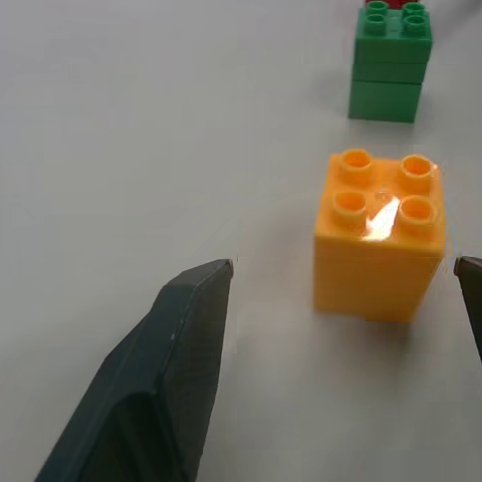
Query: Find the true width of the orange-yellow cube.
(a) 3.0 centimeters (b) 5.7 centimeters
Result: a
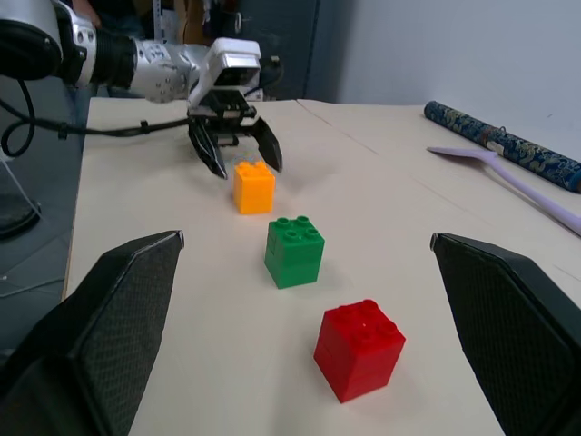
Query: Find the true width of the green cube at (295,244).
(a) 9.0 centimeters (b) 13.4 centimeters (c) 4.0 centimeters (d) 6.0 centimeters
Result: c
